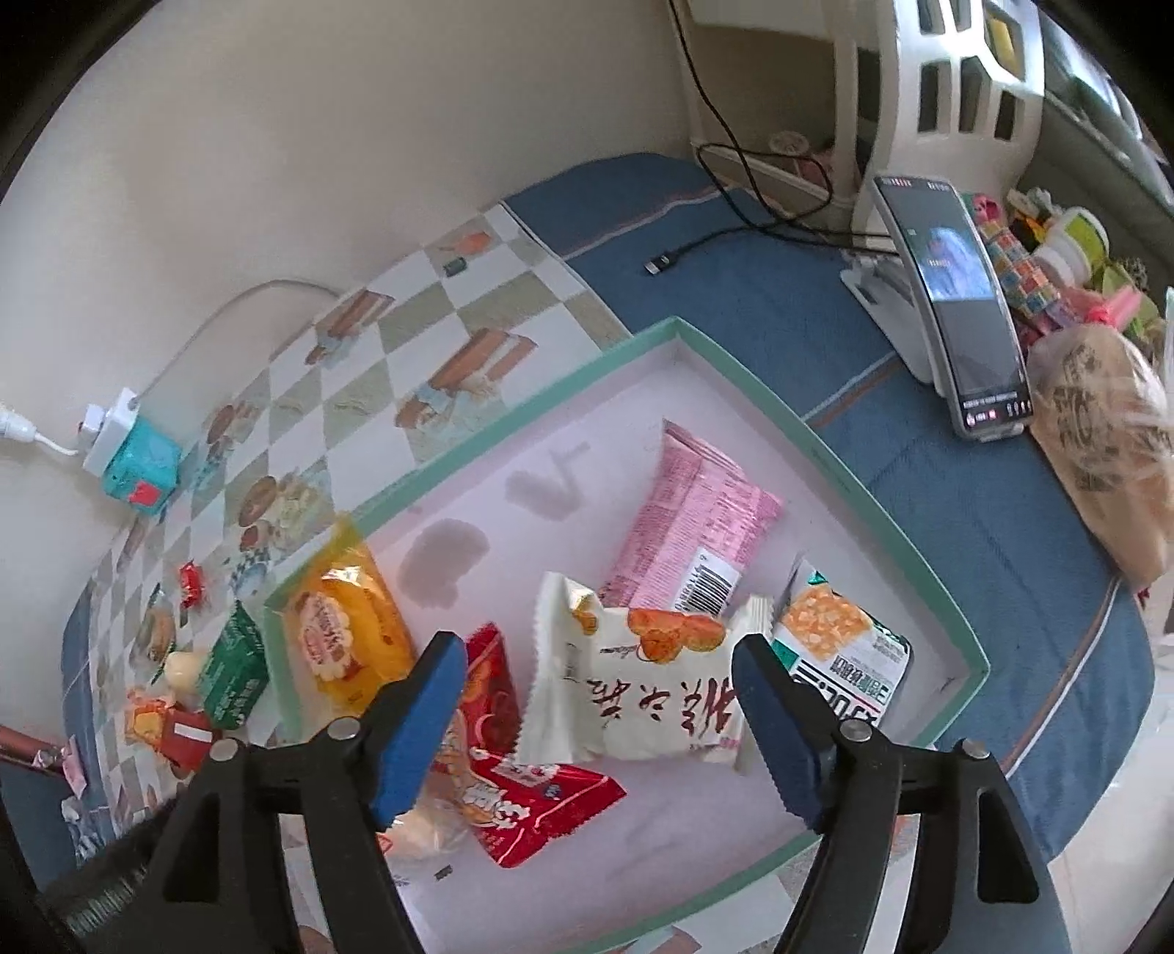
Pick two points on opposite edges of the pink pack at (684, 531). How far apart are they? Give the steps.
Physical size ~ 4.6 cm
Endpoints: (638, 514), (751, 557)
Apparent size = sqrt((751 - 638)**2 + (557 - 514)**2) = 121 px
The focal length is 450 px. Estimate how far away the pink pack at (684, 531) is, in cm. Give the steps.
Depth = focal length * physical size / apparent size = 450 * 4.6 / 121 = 17.1 cm
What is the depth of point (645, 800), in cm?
16.1
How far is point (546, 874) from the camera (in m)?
0.154
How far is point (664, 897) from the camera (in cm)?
14.1
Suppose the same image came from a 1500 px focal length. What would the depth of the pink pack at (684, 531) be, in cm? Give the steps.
Depth = focal length * physical size / apparent size = 1500 * 4.6 / 121 = 57.0 cm
